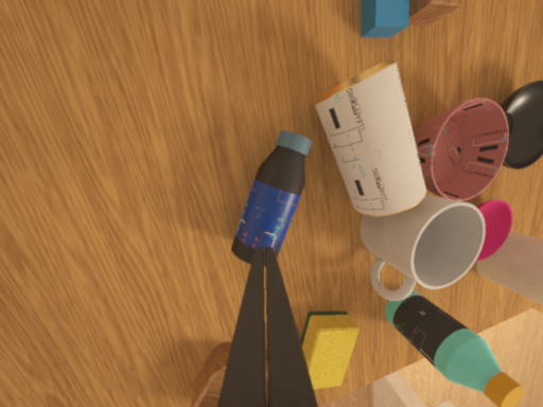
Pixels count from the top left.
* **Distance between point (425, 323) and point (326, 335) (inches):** 5in
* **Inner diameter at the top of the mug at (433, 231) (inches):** 3in
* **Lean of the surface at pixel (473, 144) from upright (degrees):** 23°
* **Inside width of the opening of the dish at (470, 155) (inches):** 4in
